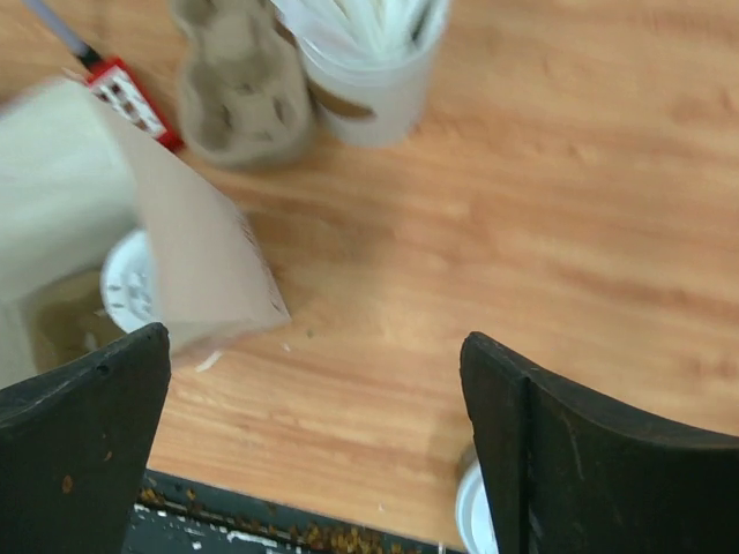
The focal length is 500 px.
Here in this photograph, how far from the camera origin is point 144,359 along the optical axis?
4.90 inches

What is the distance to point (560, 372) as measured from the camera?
449 mm

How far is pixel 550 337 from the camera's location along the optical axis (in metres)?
0.451

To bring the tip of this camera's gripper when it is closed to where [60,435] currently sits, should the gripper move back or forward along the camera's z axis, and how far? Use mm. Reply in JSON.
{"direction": "back", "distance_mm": 62}

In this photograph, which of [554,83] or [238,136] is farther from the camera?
[554,83]

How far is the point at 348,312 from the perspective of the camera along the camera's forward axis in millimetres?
452

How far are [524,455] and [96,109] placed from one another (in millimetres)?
202

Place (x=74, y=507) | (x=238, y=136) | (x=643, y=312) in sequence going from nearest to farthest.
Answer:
(x=74, y=507)
(x=238, y=136)
(x=643, y=312)

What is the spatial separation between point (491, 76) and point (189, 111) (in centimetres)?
27.4

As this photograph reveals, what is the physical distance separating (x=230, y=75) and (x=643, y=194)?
380 millimetres

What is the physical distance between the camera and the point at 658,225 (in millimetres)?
458

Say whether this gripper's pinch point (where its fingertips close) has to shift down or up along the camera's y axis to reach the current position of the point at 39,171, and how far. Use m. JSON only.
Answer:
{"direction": "up", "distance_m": 0.071}

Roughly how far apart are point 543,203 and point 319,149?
21.1cm

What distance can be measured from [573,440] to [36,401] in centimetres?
9.1

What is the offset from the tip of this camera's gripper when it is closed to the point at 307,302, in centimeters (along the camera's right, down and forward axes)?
(-4.0, 0.7, 30.4)

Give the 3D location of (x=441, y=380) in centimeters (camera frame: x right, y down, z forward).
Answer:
(6.3, 9.2, 44.8)

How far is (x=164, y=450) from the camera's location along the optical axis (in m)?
0.442

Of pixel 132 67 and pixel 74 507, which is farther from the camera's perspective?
pixel 132 67

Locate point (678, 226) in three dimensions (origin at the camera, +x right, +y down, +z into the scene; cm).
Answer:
(27.3, -4.5, 45.8)

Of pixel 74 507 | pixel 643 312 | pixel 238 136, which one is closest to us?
pixel 74 507

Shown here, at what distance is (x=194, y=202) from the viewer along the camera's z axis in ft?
0.916

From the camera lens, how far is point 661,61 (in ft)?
1.534

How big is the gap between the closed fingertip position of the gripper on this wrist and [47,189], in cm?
21.1

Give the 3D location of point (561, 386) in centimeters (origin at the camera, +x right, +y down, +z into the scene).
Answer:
(3.7, 2.1, 10.0)

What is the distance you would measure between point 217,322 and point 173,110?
0.950 feet

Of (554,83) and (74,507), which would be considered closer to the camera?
(74,507)

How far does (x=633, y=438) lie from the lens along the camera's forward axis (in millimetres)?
69
